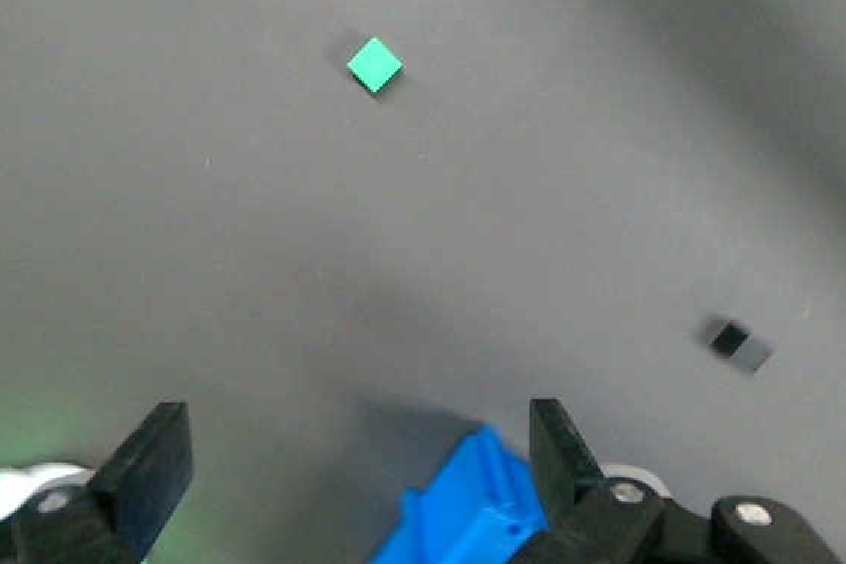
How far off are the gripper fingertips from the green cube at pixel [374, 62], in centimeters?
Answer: 43.5 centimeters
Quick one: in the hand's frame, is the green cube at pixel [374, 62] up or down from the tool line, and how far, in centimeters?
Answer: 17.4 centimeters up
